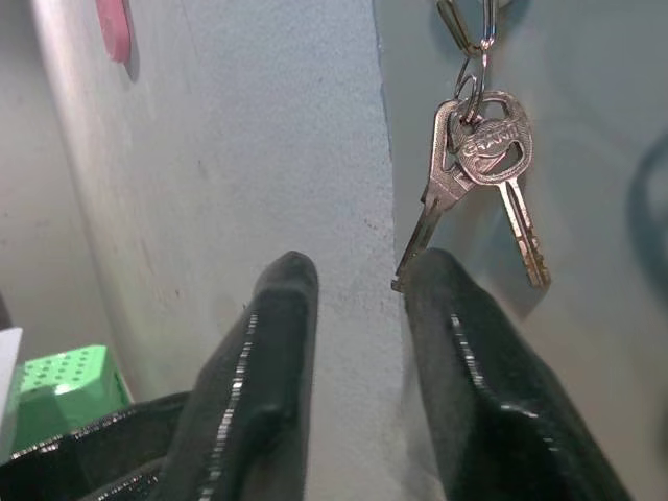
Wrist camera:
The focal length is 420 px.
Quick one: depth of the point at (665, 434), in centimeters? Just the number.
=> 8.6
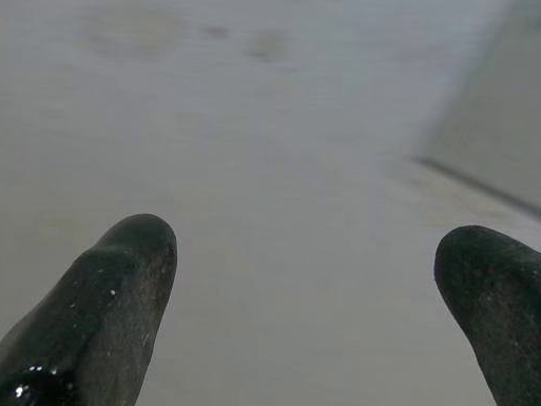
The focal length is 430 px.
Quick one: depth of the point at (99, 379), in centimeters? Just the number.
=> 6.3
